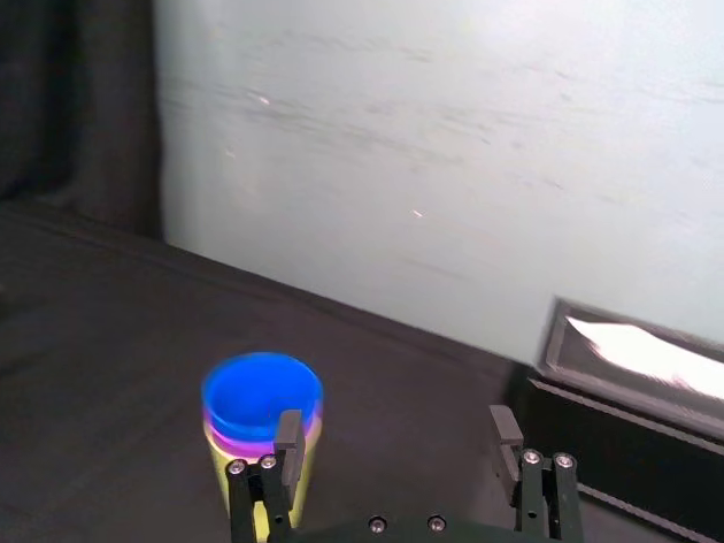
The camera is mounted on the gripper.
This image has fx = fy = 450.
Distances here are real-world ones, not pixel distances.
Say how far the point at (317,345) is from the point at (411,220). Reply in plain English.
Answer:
Straight line: 0.355 m.
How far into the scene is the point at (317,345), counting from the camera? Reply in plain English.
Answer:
Approximately 0.470 m.
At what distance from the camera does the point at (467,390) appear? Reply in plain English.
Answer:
0.426 m or so.
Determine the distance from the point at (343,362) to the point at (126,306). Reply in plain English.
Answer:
They're about 0.255 m apart.
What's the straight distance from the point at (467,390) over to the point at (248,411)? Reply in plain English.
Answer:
Roughly 0.225 m in a straight line.
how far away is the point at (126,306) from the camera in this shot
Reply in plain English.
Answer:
0.504 m.
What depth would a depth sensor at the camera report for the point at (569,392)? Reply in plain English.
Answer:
About 0.299 m from the camera.
